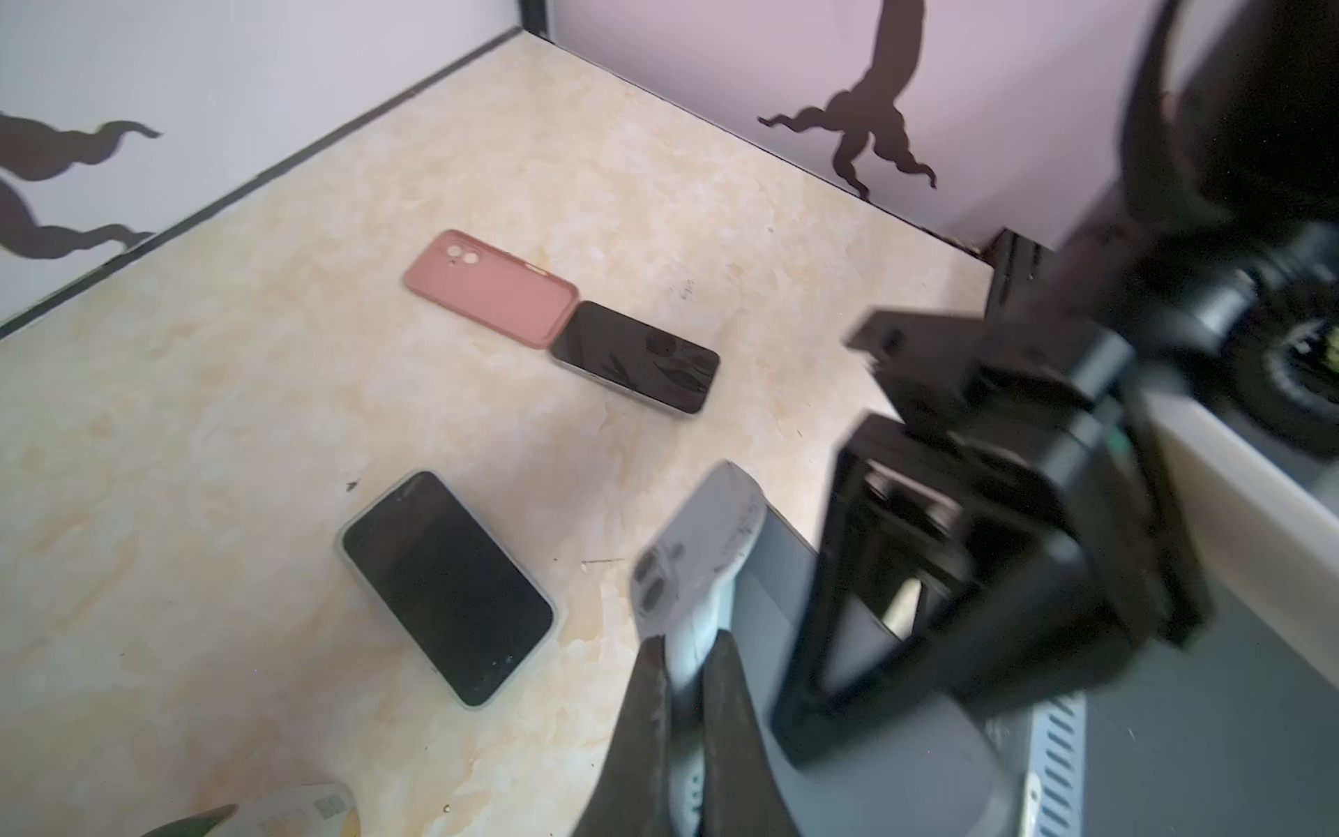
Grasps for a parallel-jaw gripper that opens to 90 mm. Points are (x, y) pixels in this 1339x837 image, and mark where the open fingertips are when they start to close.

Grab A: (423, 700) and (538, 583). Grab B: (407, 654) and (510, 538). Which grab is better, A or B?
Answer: B

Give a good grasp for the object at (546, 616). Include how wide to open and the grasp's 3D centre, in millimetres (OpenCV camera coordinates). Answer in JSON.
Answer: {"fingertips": [[393, 637], [506, 529]], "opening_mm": 90, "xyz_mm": [-155, 117, 323]}

